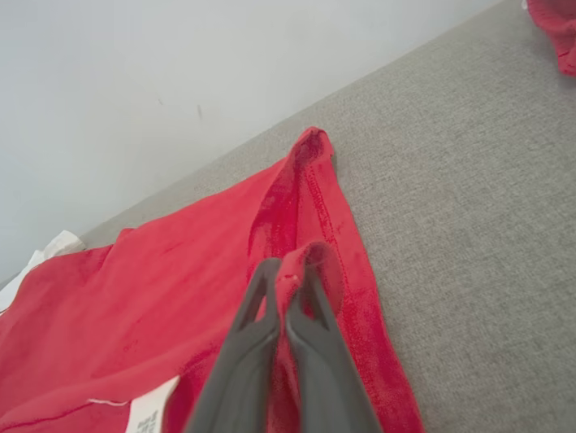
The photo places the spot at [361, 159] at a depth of 24.3 cm.
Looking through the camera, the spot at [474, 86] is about 24.1 cm away.
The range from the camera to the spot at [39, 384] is 24.1 cm.
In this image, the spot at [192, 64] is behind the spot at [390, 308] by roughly 34.0 cm.
